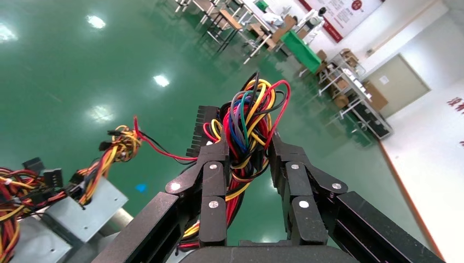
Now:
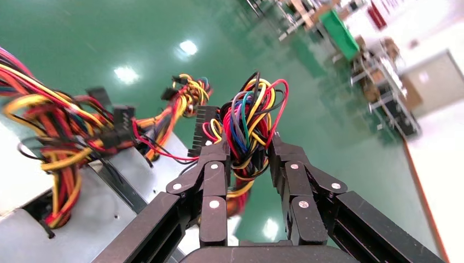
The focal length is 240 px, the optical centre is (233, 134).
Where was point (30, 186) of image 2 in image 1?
out of view
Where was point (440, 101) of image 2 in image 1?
[403, 100]
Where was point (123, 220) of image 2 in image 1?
[59, 252]
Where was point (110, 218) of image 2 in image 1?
[47, 252]
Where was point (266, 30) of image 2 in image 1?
[231, 56]
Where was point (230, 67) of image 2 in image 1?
[198, 96]
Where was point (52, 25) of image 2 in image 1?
[18, 82]
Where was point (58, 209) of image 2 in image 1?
[2, 250]
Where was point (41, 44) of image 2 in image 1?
[7, 101]
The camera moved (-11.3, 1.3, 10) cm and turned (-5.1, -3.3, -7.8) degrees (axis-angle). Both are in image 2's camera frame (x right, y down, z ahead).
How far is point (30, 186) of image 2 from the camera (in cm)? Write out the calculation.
In image 1: out of view, so can't triangulate
Depth ≈ 20.3 cm
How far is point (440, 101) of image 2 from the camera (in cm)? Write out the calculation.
In image 1: (403, 100)
Lens distortion: small
Without the rotation = (403, 100) rotated by (5.1, 3.3, 7.8) degrees = (432, 102)
Parallax in x = 432 − 440 = -8 px, too small to triangulate
Depth ≈ 529.7 cm
